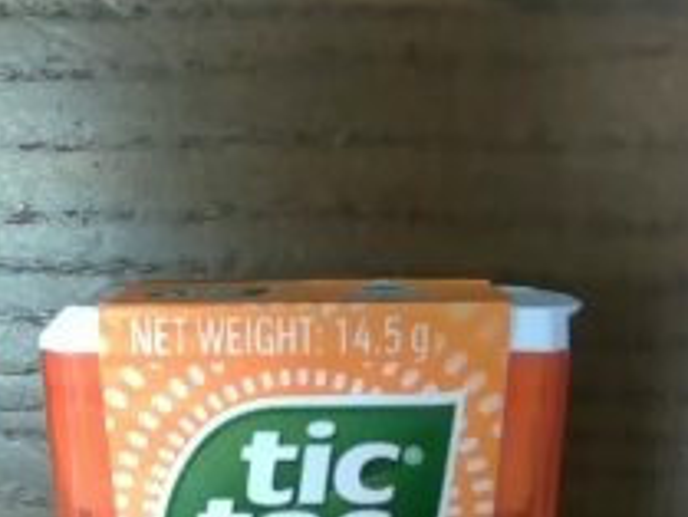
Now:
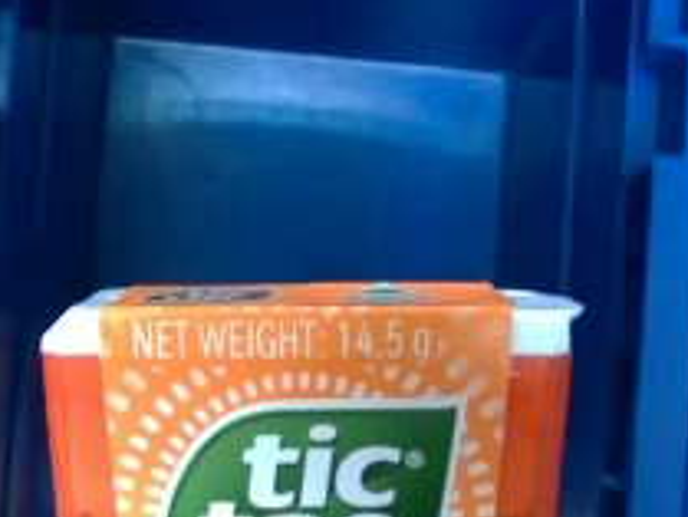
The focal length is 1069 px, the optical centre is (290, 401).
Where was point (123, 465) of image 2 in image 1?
moved
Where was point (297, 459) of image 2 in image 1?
moved
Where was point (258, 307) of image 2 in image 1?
moved
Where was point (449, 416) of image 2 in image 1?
moved
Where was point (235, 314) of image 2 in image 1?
moved
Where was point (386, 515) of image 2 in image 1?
moved
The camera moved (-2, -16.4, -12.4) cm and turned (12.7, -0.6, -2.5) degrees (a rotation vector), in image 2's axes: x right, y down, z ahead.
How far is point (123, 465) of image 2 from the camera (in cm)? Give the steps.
Match in image 1: it moved, so can't triangulate
Estimated depth ≈ 8.2 cm
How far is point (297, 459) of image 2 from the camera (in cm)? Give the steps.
Match in image 1: it moved, so can't triangulate
Estimated depth ≈ 8.3 cm
